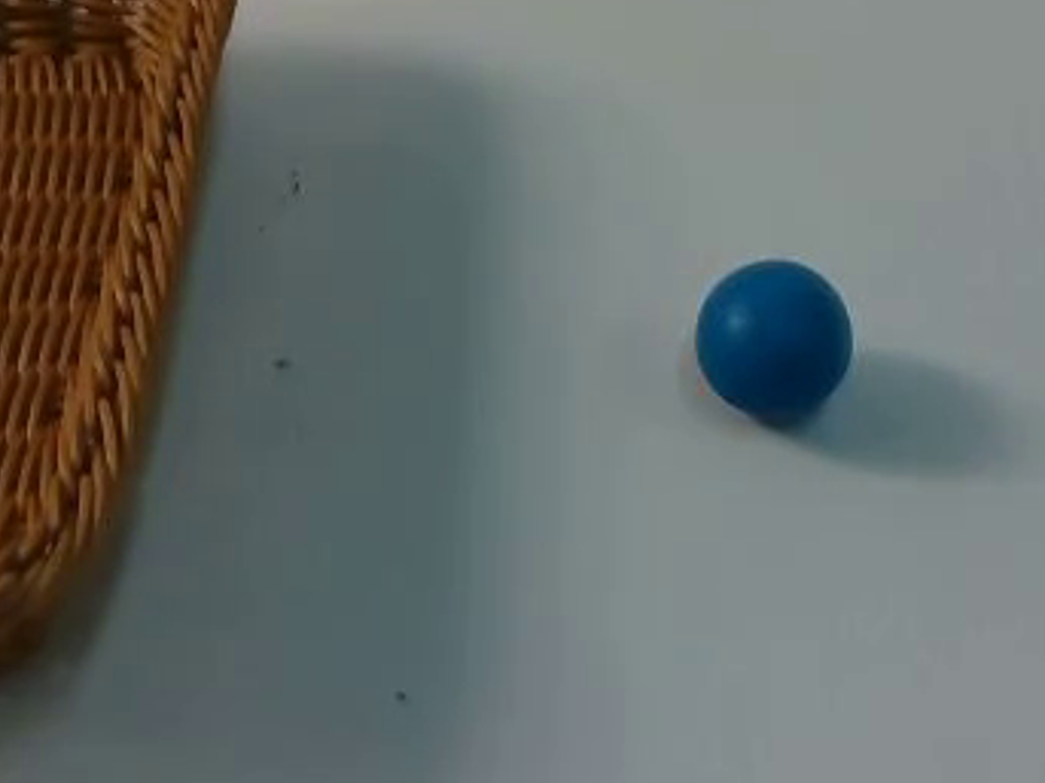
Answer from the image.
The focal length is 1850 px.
Along the viewing direction, how far away is the blue ball @ (x=772, y=339), in centimeters? 48.9 cm
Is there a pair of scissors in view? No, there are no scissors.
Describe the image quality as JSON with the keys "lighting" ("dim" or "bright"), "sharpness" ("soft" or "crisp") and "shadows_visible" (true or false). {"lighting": "dim", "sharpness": "soft", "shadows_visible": true}
Ignore everything else; how wide is the blue ball @ (x=772, y=339), in centimeters? 4.4 cm
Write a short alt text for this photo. A blue ball sits on a pale surface to the right of a brown woven basket.
